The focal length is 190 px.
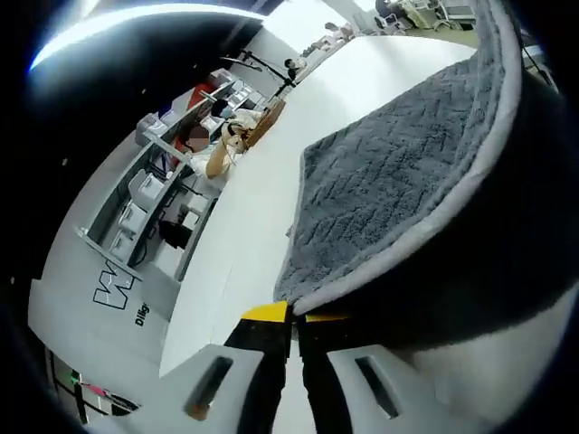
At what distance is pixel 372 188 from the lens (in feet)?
0.48

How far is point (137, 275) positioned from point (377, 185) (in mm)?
2055

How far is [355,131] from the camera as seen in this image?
0.670 ft

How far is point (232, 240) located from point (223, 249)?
64 mm

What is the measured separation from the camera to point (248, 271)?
0.957 ft

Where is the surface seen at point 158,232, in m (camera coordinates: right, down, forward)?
(-1.692, 0.194, 1.978)

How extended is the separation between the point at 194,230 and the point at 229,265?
6.288 ft

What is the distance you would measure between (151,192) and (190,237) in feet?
2.26

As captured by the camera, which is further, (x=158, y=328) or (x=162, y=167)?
(x=162, y=167)

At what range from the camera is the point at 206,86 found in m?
3.42

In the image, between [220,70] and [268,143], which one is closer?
[268,143]

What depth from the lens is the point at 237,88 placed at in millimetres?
3656

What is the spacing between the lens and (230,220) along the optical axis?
583 mm

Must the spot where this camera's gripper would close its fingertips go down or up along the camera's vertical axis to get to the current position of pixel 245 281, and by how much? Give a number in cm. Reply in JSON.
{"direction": "down", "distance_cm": 5.0}

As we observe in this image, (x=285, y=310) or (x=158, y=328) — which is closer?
(x=285, y=310)

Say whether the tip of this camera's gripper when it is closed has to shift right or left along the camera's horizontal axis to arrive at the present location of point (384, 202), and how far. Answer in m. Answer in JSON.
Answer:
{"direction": "right", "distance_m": 0.070}

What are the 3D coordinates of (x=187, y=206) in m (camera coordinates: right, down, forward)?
(-1.413, -0.147, 2.295)

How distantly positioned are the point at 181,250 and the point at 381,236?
7.554 ft

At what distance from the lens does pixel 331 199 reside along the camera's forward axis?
177 millimetres

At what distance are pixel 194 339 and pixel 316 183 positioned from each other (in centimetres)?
43.6

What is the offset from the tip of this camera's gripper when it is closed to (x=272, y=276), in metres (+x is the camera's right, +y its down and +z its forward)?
(-0.022, 0.022, 0.104)

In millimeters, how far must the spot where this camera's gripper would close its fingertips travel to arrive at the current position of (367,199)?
92

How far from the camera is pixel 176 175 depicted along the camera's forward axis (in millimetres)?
1995

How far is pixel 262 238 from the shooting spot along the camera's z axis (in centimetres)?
31.1

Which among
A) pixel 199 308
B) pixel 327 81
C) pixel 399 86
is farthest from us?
pixel 327 81

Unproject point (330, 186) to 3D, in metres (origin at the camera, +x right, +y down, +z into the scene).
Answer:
(0.038, -0.031, 0.185)

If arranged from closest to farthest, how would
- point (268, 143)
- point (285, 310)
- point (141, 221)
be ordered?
point (285, 310) → point (268, 143) → point (141, 221)
